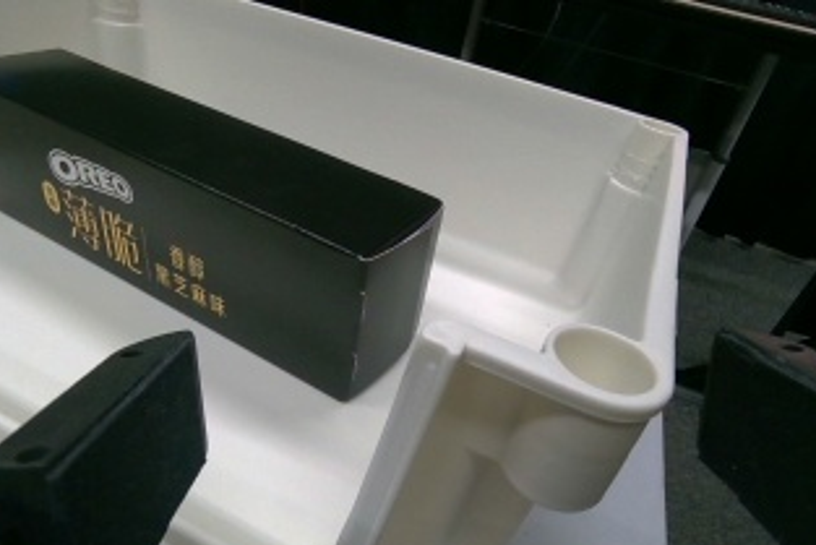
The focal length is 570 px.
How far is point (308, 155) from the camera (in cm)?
19.1
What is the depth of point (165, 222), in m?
0.179
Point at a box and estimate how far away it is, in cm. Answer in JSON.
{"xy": [189, 207], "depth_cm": 17.0}
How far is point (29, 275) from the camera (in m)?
0.203
